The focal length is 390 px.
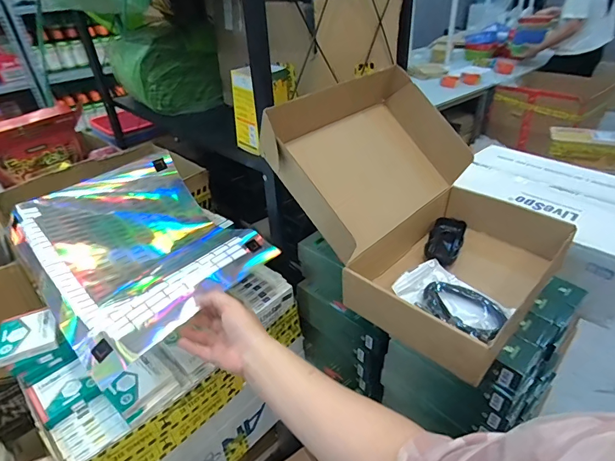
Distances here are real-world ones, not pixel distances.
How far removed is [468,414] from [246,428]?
381 mm

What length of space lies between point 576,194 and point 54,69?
2.66 meters

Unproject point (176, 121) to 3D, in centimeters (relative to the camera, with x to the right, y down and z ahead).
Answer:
(-31.2, -26.0, 93.2)

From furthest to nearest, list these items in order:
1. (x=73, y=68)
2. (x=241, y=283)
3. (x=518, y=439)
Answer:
(x=73, y=68) > (x=241, y=283) > (x=518, y=439)

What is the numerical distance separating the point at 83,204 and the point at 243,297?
313 millimetres

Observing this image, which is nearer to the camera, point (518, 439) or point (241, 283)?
point (518, 439)

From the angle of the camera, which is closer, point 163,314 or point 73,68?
point 163,314

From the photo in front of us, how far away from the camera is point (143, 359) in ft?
1.90

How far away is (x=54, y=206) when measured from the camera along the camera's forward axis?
0.64m

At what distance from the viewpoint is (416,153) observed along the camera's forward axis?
0.72m

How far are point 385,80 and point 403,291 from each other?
1.249 ft

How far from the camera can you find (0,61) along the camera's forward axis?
2.12 meters

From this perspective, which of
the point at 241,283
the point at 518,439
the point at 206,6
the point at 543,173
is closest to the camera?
the point at 518,439

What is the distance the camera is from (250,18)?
50.2 centimetres

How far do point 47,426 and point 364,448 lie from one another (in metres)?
0.44

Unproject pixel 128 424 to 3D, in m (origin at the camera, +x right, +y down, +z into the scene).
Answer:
(-0.243, 0.264, 0.532)

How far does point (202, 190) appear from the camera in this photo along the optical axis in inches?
31.49

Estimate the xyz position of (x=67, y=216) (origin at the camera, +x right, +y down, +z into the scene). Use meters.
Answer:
(-0.389, -0.023, 0.634)

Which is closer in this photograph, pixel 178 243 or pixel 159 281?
pixel 159 281

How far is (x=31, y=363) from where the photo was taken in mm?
587

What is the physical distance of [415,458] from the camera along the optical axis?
355 mm

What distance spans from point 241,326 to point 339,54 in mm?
442

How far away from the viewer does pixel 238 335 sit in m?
0.47
